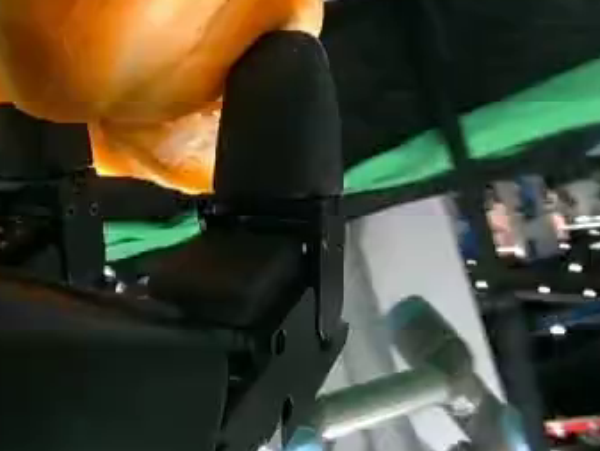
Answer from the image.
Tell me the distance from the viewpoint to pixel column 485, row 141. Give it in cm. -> approx. 77.5 centimetres
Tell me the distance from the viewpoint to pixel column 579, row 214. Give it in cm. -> approx. 438.3 centimetres
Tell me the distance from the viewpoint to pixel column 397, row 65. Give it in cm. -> approx. 69.9 centimetres
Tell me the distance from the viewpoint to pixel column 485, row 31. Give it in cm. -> approx. 70.1 centimetres
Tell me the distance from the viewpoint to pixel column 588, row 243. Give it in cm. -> approx. 446.5 centimetres
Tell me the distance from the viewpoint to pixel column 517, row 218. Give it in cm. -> approx. 462.3 centimetres
